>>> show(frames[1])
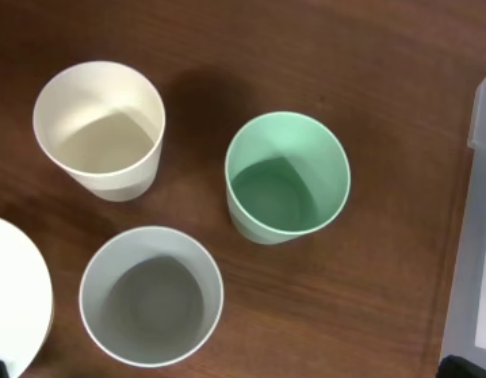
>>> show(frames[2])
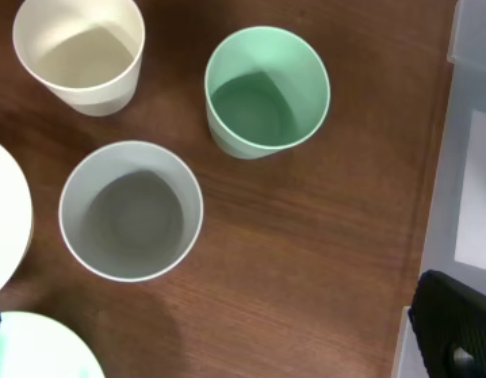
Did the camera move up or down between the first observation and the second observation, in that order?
down
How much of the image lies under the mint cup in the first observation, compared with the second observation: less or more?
less
